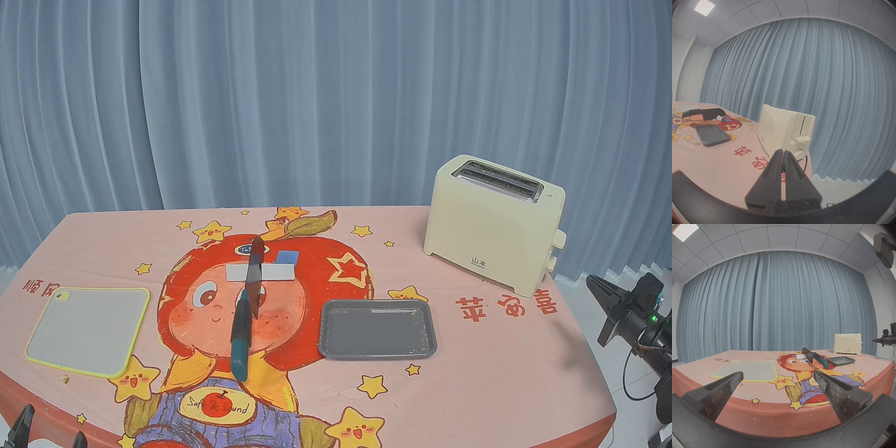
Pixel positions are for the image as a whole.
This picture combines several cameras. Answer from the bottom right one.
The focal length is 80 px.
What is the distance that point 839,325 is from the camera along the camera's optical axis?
4.055 ft

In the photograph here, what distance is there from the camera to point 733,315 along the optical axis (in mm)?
1107

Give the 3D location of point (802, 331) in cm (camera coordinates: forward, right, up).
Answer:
(118.3, 28.5, 7.2)

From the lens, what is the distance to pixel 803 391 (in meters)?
0.173

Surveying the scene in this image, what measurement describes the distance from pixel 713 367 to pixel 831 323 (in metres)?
1.562

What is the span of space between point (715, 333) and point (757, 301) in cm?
101.4

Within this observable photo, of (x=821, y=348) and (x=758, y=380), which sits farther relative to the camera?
(x=821, y=348)

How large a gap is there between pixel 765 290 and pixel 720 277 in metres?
1.235

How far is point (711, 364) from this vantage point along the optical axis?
270 millimetres

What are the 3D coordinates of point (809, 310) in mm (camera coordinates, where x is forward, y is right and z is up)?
(1200, 436, 417)

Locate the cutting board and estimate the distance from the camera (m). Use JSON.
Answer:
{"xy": [748, 369], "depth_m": 0.288}

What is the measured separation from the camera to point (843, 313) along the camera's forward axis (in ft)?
4.012

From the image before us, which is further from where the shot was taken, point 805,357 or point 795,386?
point 805,357

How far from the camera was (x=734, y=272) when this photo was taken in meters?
1.104

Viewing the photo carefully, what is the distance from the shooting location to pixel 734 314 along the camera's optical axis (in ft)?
3.633

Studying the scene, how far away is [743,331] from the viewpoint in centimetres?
111.0

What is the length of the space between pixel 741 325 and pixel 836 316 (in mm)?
1686

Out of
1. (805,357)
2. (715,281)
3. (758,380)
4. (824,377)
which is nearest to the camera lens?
(824,377)
